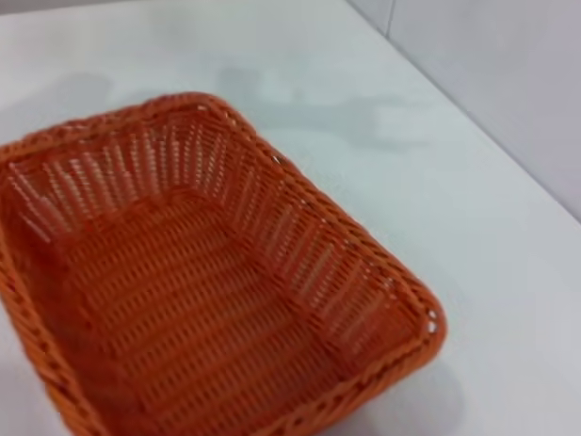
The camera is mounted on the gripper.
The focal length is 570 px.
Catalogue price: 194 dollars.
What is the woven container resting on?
A white surface

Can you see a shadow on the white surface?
Yes, there is one.

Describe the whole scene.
An empty, reddish-orange woven basket with a braided rim sits on a smooth white surface. Faint shadows fall across the surface behind it, and a pale upright panel or wall runs along the right side. The picture is slightly blurry.

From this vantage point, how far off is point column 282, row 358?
0.376 metres

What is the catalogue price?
The catalogue price is 194 dollars.

